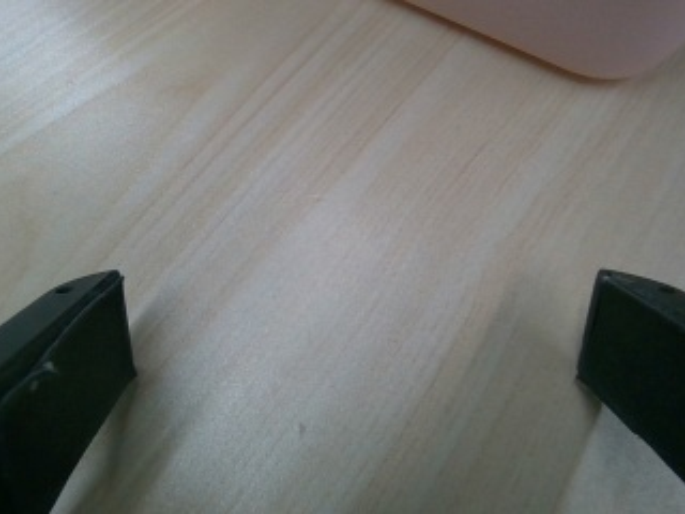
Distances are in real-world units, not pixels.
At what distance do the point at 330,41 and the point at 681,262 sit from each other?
0.456ft

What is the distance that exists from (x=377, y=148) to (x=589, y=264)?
74 mm

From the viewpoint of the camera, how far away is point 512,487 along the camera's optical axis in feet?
0.383

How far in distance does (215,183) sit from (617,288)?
0.111 metres

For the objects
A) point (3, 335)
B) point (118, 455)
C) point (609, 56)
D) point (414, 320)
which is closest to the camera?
point (3, 335)

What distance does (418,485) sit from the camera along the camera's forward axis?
0.115m

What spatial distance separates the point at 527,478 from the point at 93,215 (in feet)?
0.462

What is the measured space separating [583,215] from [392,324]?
7.3cm

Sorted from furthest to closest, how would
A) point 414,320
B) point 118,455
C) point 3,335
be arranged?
point 414,320 → point 118,455 → point 3,335

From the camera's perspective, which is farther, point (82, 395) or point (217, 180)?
point (217, 180)

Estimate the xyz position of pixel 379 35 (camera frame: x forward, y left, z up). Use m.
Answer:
(0.179, -0.014, 0.085)

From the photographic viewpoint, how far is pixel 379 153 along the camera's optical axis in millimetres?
155

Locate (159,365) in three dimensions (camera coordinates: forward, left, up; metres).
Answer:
(0.120, 0.049, -0.029)

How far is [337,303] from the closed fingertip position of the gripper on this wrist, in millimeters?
21

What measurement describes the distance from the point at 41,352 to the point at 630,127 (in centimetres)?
19.0

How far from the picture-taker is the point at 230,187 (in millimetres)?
144

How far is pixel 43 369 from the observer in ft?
0.203

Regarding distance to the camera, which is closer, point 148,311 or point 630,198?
point 148,311

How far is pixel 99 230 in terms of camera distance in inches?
5.28

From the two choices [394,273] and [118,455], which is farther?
[394,273]

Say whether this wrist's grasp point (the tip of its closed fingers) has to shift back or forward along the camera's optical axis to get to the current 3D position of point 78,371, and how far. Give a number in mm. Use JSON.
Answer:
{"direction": "back", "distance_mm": 42}

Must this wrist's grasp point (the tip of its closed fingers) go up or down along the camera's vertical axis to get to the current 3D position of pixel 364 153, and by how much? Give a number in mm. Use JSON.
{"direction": "up", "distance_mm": 41}

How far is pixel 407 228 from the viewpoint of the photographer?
5.70 inches

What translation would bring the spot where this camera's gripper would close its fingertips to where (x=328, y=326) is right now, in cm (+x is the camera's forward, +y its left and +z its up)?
(1.6, 0.6, -1.3)

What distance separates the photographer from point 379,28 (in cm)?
18.1

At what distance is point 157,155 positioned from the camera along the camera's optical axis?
0.147 m

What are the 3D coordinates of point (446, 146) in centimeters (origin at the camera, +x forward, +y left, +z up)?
(16.0, -3.5, 3.7)
